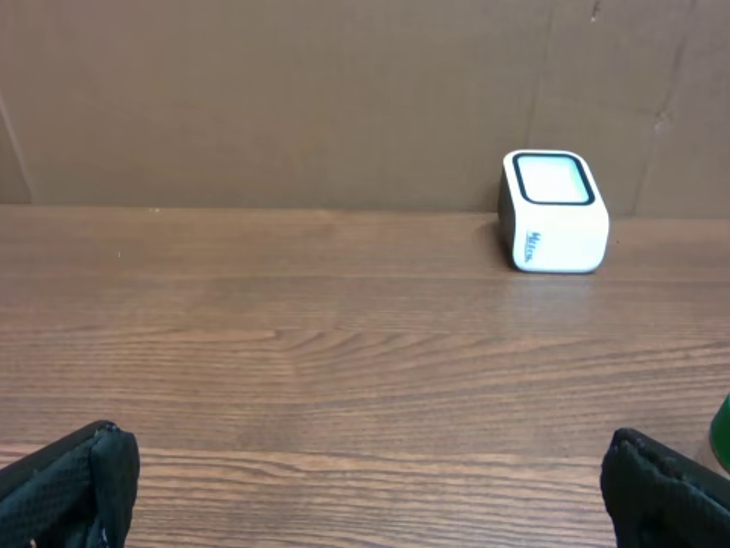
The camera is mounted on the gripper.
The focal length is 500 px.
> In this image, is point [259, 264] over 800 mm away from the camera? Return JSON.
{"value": false}
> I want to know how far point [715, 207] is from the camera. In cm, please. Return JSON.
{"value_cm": 61.4}
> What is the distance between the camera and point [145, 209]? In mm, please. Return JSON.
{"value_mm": 627}
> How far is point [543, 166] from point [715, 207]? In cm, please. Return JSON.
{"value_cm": 27.0}
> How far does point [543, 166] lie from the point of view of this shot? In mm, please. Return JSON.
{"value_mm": 520}
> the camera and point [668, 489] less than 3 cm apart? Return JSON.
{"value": false}
